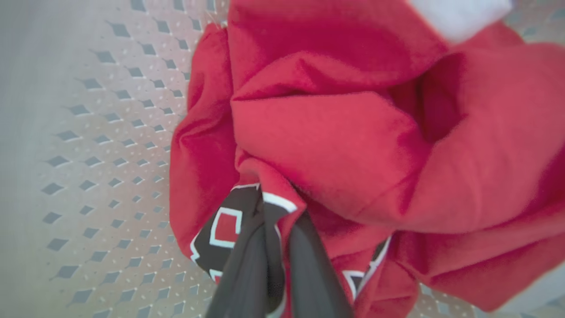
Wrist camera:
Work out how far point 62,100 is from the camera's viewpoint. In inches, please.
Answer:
4.2 inches
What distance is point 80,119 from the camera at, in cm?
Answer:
12.1 centimeters
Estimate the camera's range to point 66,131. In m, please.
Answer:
0.117 meters
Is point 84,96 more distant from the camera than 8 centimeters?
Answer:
Yes
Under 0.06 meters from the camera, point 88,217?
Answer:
No
